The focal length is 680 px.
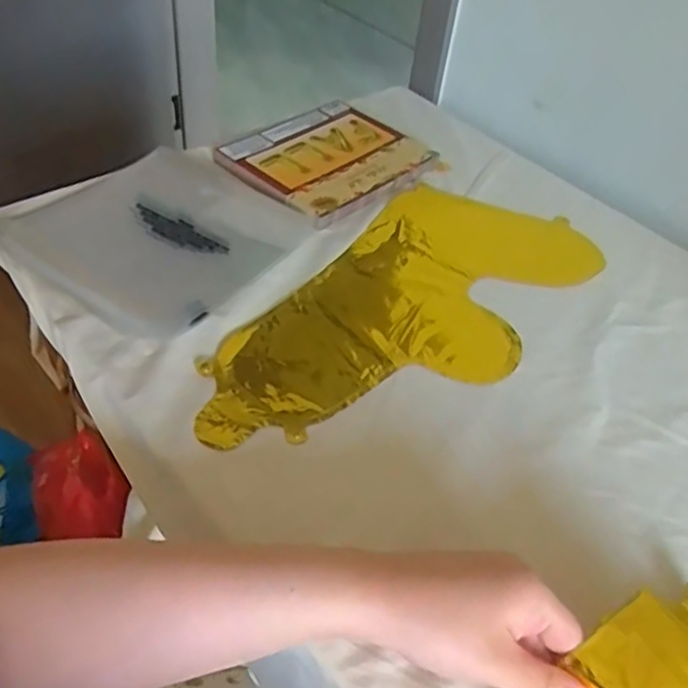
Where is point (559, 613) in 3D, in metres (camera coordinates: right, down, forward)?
(0.114, 0.142, 0.358)

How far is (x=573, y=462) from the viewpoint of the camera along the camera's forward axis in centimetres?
51.2

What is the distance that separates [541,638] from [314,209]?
1.518 ft

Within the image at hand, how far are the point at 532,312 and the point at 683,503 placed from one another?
21.0 centimetres

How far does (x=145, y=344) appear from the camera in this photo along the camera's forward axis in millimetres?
548

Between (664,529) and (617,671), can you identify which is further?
(664,529)

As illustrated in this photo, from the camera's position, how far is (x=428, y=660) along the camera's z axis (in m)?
0.35

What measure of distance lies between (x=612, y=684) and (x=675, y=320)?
38.8 cm

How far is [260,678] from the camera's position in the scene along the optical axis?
23.47 inches

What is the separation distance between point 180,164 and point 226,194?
0.206 feet

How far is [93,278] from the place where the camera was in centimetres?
61.2

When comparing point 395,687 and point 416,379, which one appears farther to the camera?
point 416,379

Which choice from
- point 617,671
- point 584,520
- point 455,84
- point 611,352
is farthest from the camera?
point 455,84

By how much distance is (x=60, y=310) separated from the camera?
572 mm

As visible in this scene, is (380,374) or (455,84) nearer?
(380,374)

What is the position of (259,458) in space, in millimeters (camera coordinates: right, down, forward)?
(-59, 81, 479)

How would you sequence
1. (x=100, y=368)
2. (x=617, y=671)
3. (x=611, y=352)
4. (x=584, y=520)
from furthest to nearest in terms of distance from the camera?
(x=611, y=352) > (x=100, y=368) > (x=584, y=520) > (x=617, y=671)

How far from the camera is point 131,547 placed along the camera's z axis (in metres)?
0.38

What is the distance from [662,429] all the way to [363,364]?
243mm

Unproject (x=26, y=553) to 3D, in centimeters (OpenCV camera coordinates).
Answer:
(-17.5, 11.6, 37.6)

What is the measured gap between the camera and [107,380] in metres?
0.53

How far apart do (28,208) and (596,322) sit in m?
0.55

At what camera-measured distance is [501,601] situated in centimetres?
35.3
